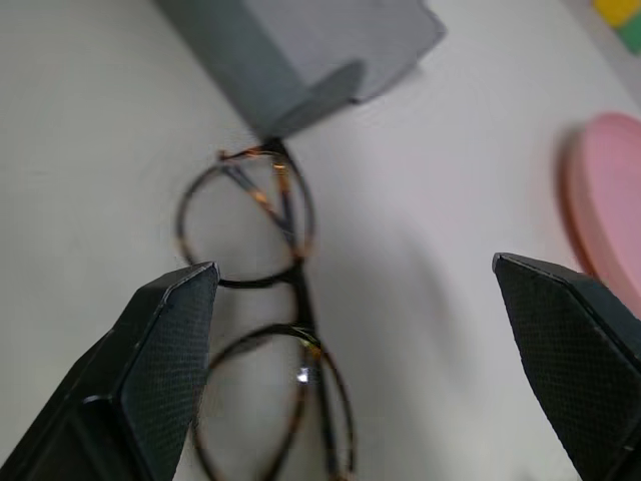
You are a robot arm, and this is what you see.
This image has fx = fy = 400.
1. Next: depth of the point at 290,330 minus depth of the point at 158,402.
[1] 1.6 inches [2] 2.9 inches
2
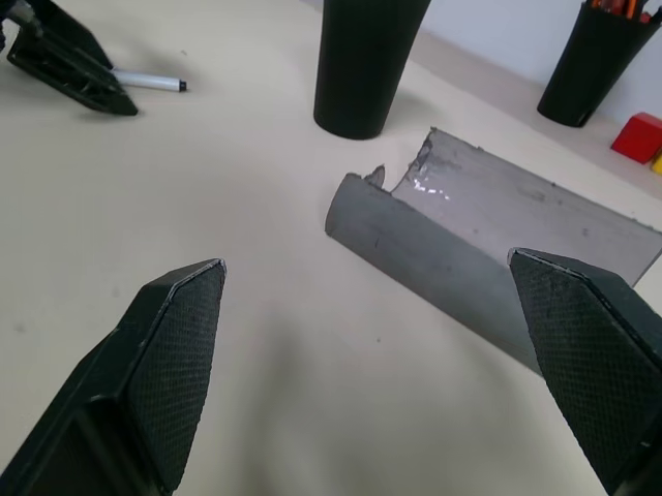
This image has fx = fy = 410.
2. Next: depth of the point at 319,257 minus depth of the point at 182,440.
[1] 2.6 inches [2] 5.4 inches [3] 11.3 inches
2
